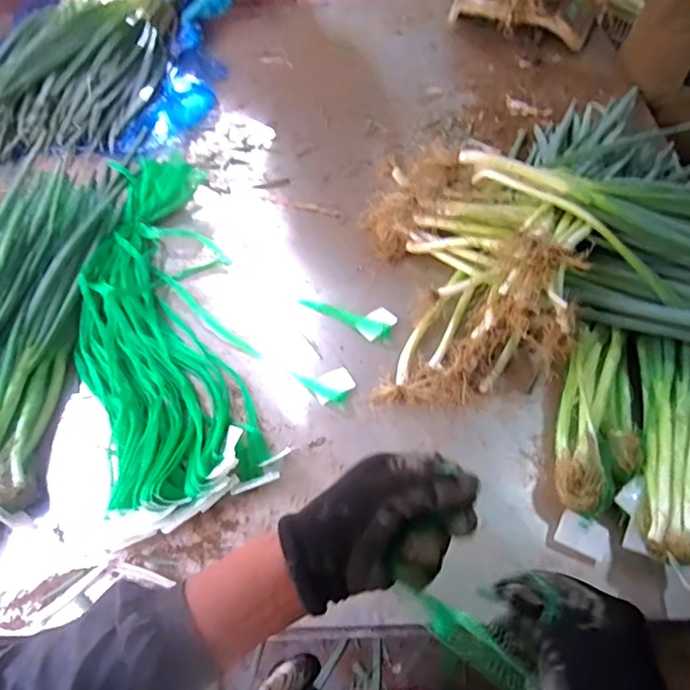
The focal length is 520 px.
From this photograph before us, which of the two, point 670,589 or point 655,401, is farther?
point 655,401

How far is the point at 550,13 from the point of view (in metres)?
1.182

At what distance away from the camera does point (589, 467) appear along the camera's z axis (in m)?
0.630

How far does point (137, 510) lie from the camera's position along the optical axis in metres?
0.646

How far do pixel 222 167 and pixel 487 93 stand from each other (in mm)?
627

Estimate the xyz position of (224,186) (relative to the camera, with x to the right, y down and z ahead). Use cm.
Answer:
(-23.9, -31.3, 102.8)

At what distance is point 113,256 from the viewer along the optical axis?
0.882 meters

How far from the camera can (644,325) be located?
722 millimetres

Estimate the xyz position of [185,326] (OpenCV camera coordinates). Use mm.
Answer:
(-257, -30, 840)

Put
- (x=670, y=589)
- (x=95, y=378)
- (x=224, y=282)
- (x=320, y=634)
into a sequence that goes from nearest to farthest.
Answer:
(x=320, y=634) < (x=670, y=589) < (x=95, y=378) < (x=224, y=282)

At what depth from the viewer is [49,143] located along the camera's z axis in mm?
1068

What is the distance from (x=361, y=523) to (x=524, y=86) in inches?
46.68

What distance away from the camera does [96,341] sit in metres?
0.795

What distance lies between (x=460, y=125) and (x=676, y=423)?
74.5cm

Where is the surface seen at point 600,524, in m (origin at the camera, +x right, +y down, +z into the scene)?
(0.321, 0.226, 0.654)

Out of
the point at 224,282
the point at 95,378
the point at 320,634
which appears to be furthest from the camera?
the point at 224,282

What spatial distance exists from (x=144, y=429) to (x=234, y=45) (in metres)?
1.059

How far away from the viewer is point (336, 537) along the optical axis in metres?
0.323

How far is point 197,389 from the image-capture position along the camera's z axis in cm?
76.7

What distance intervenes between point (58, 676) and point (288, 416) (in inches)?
18.35

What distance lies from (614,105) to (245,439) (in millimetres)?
959

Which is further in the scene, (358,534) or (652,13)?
(652,13)

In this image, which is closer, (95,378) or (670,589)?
(670,589)
